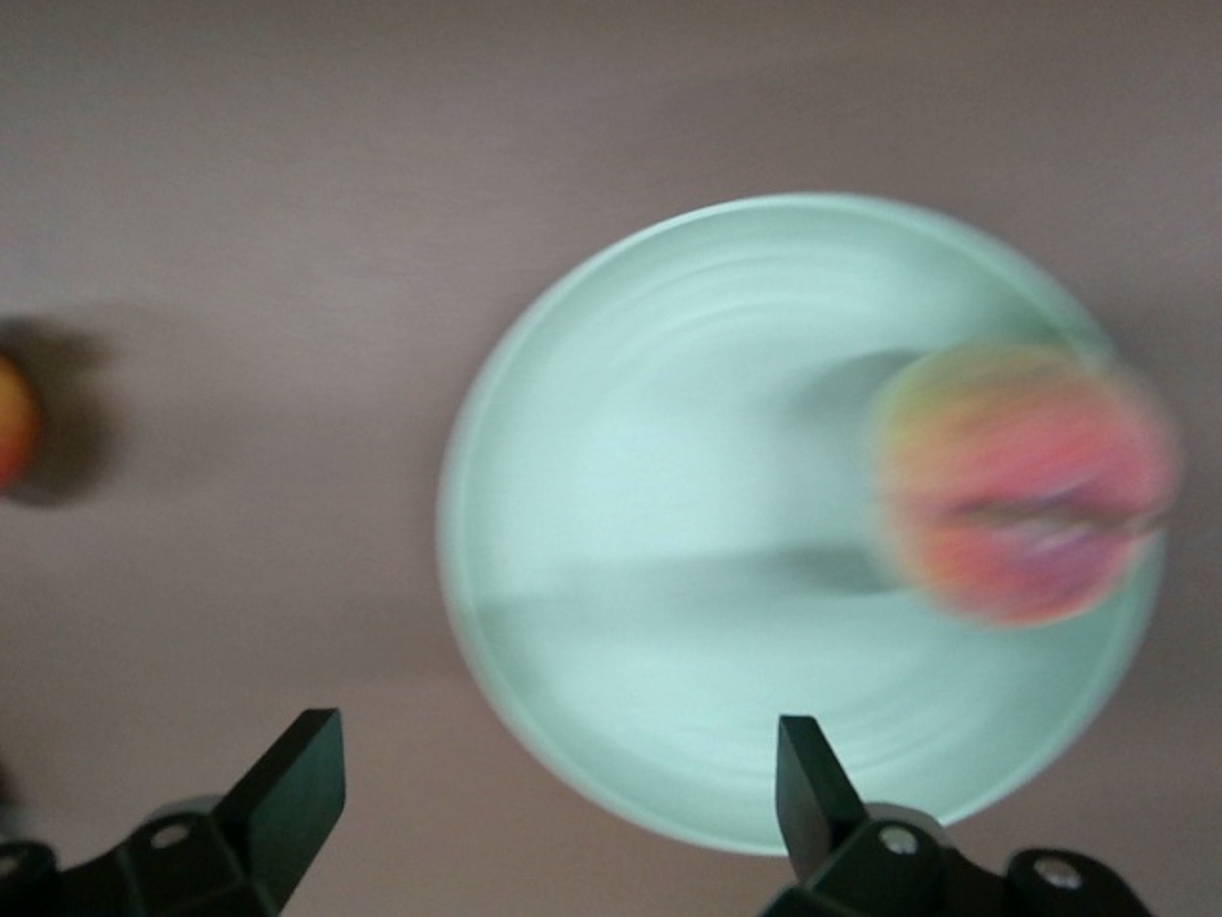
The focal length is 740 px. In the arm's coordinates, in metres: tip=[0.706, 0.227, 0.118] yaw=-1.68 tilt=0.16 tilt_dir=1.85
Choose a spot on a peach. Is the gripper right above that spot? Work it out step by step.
Peach: pixel (1028, 459)
Where the gripper would land: (630, 565)
Error right in the image ~ 0.113 m
Error up in the image ~ 0.052 m
Image right, in the arm's axes = (cos(yaw), sin(yaw)) = (cos(-1.68), sin(-1.68)) = (-0.109, -0.994)
Image up, in the arm's axes = (-sin(yaw), cos(yaw)) = (0.994, -0.109)
Move = error right * image right + error up * image up = 0.113 * (-0.109, -0.994) + 0.052 * (0.994, -0.109) = (0.039, -0.118) m
New position = tip + move = (0.706, 0.227) + (0.039, -0.118) = (0.745, 0.109) m
Distance to move = sqrt(0.039**2 + (-0.118)**2) = 0.124 m
Lined up (within 0.02 m)? 0.124 >= 0.02, so no
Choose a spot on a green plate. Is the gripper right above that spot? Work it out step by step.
Green plate: pixel (663, 577)
Where the gripper would land: (630, 565)
Error right in the image ~ 0.012 m
Error up in the image ~ -0.005 m
Image right, in the arm's axes = (cos(yaw), sin(yaw)) = (cos(-1.68), sin(-1.68)) = (-0.109, -0.994)
Image up, in the arm's axes = (-sin(yaw), cos(yaw)) = (0.994, -0.109)
Move = error right * image right + error up * image up = 0.012 * (-0.109, -0.994) + (-0.005) * (0.994, -0.109) = (-0.006, -0.011) m
New position = tip + move = (0.706, 0.227) + (-0.006, -0.011) = (0.700, 0.216) m
Distance to move = sqrt((-0.006)**2 + (-0.011)**2) = 0.013 m
Lined up (within 0.02 m)? 0.013 < 0.02, so yes
